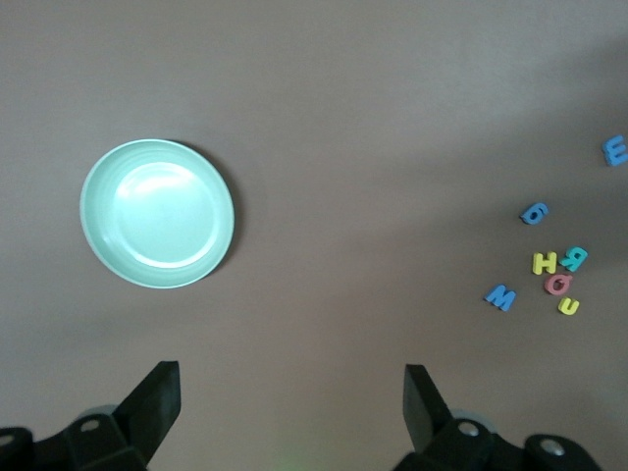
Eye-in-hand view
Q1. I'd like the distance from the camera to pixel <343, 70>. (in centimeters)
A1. About 48.9 cm.

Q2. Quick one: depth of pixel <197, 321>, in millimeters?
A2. Depth: 559 mm.

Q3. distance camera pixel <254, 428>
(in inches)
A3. About 23.7 in.

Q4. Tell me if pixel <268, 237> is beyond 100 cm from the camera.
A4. no

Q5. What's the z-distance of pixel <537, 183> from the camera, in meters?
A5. The camera is 0.531 m from pixel <537, 183>.

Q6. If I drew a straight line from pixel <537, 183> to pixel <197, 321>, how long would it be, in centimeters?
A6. Roughly 52.5 cm in a straight line.

